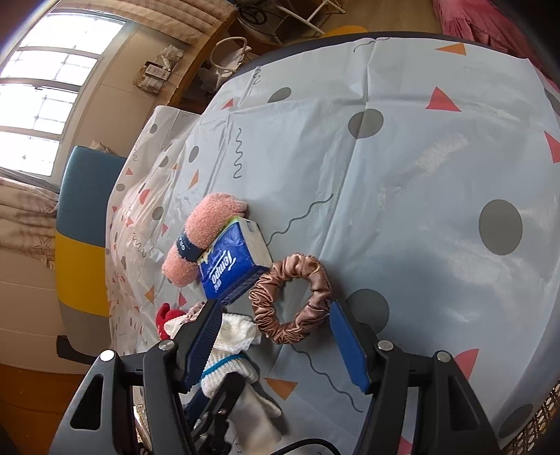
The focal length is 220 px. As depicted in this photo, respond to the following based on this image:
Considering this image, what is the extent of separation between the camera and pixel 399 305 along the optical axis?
10.6 cm

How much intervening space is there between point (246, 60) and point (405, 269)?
0.84m

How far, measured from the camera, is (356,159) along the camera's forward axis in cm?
13.6

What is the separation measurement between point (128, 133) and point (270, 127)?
3.522ft

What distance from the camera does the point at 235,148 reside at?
0.23 m

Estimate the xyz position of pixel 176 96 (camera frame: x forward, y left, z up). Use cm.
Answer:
(48.9, 30.1, 45.3)

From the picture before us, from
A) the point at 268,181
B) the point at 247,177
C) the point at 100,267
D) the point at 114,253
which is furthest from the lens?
the point at 100,267

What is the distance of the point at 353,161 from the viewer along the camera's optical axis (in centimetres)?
13.7

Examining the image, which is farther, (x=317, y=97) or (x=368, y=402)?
(x=317, y=97)

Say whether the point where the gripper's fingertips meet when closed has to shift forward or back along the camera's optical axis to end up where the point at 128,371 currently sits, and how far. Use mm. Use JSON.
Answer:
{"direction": "back", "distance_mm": 73}

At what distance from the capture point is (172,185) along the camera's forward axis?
0.35 metres

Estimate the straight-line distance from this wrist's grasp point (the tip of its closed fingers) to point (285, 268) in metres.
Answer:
0.03

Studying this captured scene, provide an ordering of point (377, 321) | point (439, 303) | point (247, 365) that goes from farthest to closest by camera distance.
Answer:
point (247, 365) > point (377, 321) > point (439, 303)

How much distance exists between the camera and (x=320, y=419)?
122 mm

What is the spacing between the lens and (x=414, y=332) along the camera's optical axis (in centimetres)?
9.7

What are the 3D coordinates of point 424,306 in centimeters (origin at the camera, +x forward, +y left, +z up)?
(9.6, -8.4, -3.5)

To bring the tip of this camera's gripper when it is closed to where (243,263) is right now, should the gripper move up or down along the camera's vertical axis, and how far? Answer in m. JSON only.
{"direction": "up", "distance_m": 0.022}

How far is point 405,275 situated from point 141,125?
4.088 ft

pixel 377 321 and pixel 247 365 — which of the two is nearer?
pixel 377 321

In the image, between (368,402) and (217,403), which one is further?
(217,403)

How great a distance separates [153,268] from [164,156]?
257 millimetres

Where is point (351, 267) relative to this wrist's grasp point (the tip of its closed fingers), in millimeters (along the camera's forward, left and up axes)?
(2, -48, 22)

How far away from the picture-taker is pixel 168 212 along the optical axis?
0.34 meters

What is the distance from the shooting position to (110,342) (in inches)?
32.44

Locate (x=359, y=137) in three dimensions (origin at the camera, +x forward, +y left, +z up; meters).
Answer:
(0.135, -0.061, 0.079)

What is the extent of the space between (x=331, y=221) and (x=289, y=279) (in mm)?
54

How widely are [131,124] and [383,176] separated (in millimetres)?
1210
